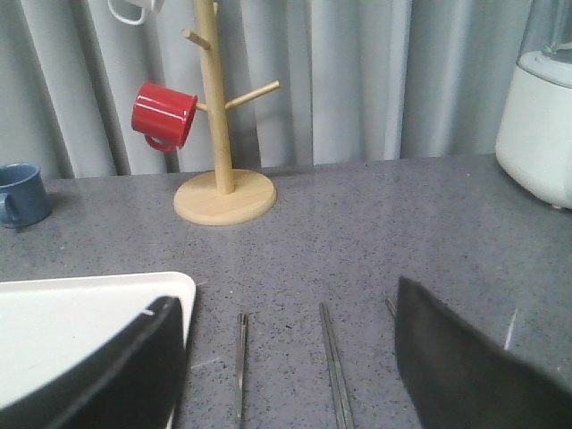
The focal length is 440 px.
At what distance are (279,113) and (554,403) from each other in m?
0.65

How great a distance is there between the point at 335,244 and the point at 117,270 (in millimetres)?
260

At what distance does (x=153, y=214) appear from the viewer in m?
0.62

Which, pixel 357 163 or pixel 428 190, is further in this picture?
pixel 357 163

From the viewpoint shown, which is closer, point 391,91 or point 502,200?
point 502,200

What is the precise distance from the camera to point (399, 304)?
11.1 cm

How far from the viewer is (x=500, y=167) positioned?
0.70m

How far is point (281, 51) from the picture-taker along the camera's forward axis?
0.65 metres

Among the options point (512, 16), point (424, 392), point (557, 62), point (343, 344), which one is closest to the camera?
point (424, 392)

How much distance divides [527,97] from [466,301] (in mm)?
292

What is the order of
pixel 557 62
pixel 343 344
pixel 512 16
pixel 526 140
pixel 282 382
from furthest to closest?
pixel 512 16 → pixel 526 140 → pixel 557 62 → pixel 343 344 → pixel 282 382

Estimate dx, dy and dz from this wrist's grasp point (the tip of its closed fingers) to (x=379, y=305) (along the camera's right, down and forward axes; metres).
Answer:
(0.095, 0.071, 0.333)

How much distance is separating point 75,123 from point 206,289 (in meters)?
0.38

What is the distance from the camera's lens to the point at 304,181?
682mm

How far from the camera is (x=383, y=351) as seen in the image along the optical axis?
400mm

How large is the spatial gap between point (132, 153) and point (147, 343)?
2.223 feet

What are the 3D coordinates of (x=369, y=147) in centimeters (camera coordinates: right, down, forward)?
(14.5, -9.6, 74.0)

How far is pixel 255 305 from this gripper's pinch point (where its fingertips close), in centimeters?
34.9

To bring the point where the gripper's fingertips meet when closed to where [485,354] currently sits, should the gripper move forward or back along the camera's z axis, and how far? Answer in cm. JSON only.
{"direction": "back", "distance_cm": 3.7}

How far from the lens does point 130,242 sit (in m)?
0.56

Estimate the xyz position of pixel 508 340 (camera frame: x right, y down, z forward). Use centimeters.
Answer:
(20.6, 12.4, 40.5)

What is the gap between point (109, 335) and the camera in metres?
0.43

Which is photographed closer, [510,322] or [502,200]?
[510,322]

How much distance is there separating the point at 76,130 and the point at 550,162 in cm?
66.8

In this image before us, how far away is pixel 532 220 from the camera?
1.861 feet

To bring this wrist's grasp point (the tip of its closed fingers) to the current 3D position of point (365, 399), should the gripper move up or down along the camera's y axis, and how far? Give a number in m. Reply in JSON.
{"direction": "down", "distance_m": 0.126}

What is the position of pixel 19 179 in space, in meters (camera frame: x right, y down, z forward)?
(-0.369, -0.035, 0.621)
